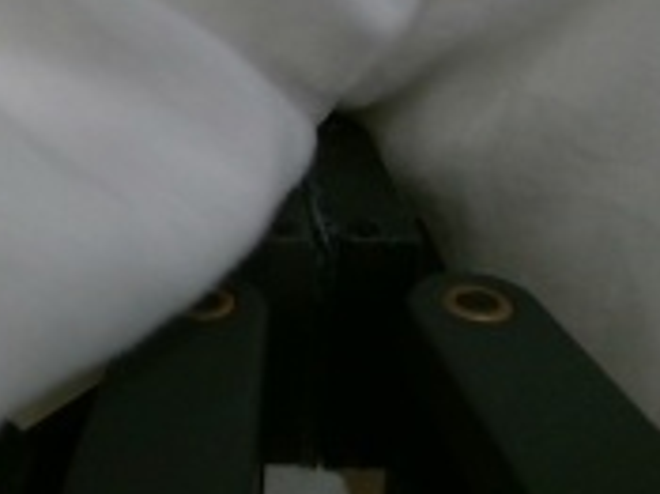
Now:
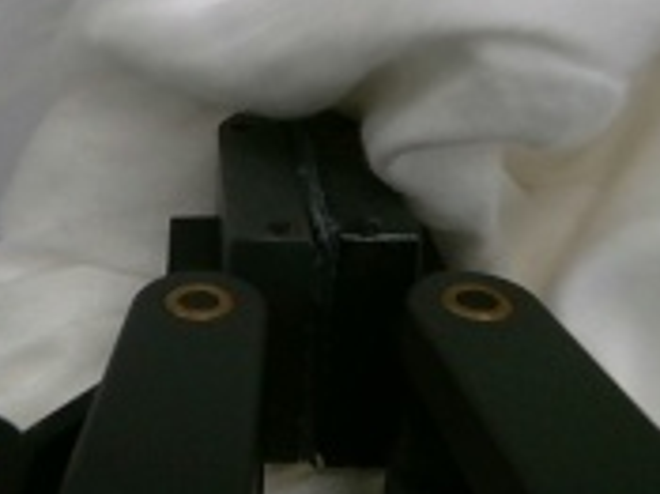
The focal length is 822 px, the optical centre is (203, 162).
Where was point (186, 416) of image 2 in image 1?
on the gripper
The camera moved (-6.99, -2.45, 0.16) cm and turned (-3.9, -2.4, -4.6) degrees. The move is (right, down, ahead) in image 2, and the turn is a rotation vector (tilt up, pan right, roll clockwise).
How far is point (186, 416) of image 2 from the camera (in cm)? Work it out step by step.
Same point in image 1: it moves with the camera, so can't triangulate
Estimated depth ≈ 6.1 cm
